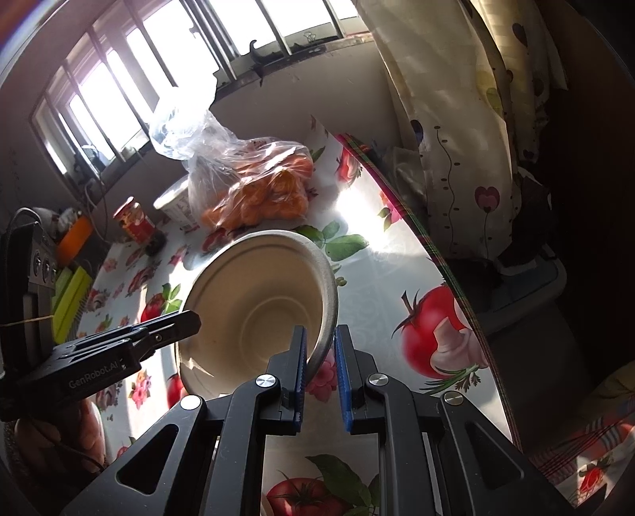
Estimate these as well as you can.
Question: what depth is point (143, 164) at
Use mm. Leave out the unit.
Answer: 527

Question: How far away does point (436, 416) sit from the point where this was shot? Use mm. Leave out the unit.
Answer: 62

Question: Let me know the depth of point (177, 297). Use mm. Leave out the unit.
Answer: 316

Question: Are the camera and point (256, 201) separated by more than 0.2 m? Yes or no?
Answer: Yes

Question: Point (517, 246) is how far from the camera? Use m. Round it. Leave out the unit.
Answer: 0.41

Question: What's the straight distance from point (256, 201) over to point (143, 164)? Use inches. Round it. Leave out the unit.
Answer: 20

